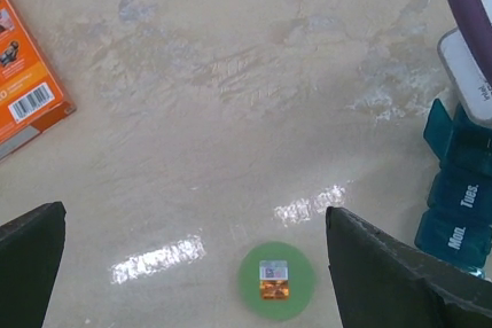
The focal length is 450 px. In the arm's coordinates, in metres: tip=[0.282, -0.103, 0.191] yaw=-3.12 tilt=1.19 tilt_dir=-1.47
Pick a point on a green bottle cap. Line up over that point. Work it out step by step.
Green bottle cap: pixel (275, 281)
Going straight down, the gripper lands at: (245, 257)
Offset right in the image ≈ 0.020 m
Offset up in the image ≈ -0.015 m
Image right, in the arm's axes = (cos(yaw), sin(yaw)) = (cos(-3.12), sin(-3.12)) = (-1.000, -0.022)
Image up, in the arm's axes = (-sin(yaw), cos(yaw)) = (0.022, -1.000)
Move = offset right × image right + offset up × image up = 0.020 × (-1.000, -0.022) + (-0.015) × (0.022, -1.000) = (-0.020, 0.015) m
New position = tip + move = (0.282, -0.103) + (-0.020, 0.015) = (0.262, -0.088) m
Distance to move = √((-0.020)² + 0.015²) = 0.025 m
Lined up before moving (within 0.02 m)? 0.025 ≥ 0.02, so no
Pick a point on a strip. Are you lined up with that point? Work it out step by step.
Strip: pixel (463, 195)
Going straight down, the gripper lands at: (245, 257)
Offset right in the image ≈ 0.142 m
Offset up in the image ≈ 0.036 m
Image right, in the arm's axes = (cos(yaw), sin(yaw)) = (cos(-3.12), sin(-3.12)) = (-1.000, -0.022)
Image up, in the arm's axes = (-sin(yaw), cos(yaw)) = (0.022, -1.000)
Move = offset right × image right + offset up × image up = 0.142 × (-1.000, -0.022) + 0.036 × (0.022, -1.000) = (-0.141, -0.039) m
New position = tip + move = (0.282, -0.103) + (-0.141, -0.039) = (0.141, -0.142) m
Distance to move = √((-0.141)² + (-0.039)²) = 0.146 m
Lined up (within 0.02 m)? 0.146 ≥ 0.02, so no
